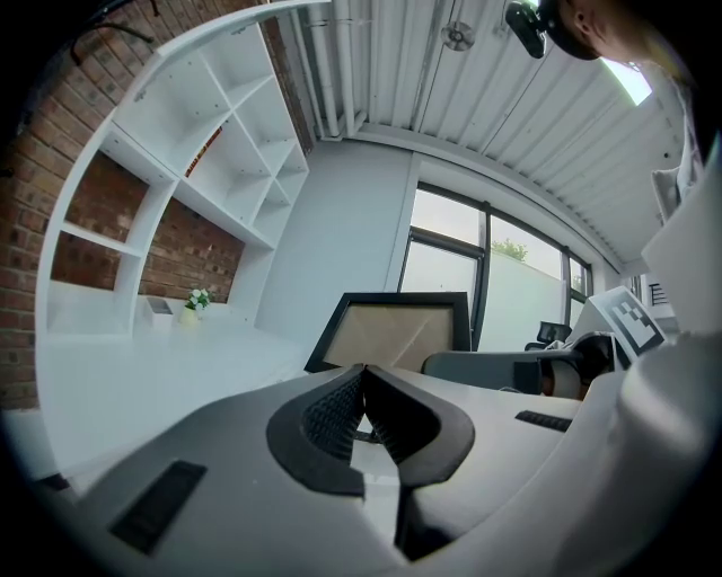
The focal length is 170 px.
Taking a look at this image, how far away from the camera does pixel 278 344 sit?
89.7cm

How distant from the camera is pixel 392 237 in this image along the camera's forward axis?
1.42 m

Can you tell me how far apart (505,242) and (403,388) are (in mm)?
2613

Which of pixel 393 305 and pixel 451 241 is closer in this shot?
pixel 393 305

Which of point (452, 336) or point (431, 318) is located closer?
point (452, 336)

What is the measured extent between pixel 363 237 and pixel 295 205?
2.385ft

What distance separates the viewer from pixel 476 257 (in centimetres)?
171.6

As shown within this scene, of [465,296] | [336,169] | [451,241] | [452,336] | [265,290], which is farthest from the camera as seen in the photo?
[451,241]

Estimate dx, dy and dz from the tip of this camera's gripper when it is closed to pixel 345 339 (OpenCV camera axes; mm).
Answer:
(-26, 3, 64)

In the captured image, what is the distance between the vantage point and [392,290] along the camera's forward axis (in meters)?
1.34

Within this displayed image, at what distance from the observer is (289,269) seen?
1355 mm

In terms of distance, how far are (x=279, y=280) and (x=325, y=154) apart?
142.1cm

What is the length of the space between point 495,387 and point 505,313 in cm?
229.6

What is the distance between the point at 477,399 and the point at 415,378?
35 millimetres

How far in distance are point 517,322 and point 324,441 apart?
253.5 cm

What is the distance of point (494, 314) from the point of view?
1.67 m

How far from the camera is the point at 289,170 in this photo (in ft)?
3.64

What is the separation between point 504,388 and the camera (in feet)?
0.25

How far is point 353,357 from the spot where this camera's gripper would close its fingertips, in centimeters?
5.0

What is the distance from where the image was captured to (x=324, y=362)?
0.527 feet

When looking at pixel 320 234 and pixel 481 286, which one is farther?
pixel 481 286

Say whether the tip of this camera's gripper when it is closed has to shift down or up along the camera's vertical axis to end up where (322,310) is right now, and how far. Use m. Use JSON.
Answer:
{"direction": "down", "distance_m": 0.139}

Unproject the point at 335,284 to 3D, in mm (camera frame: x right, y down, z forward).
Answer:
(-218, -12, 1346)

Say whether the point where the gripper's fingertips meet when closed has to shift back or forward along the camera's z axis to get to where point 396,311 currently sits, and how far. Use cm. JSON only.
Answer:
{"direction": "forward", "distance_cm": 7.0}

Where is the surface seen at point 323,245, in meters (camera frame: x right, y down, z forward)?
(-0.334, -0.347, 1.392)

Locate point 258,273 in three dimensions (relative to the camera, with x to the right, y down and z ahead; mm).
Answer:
(-679, -84, 1011)

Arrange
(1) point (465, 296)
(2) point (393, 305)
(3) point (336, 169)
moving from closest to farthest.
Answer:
(1) point (465, 296), (2) point (393, 305), (3) point (336, 169)
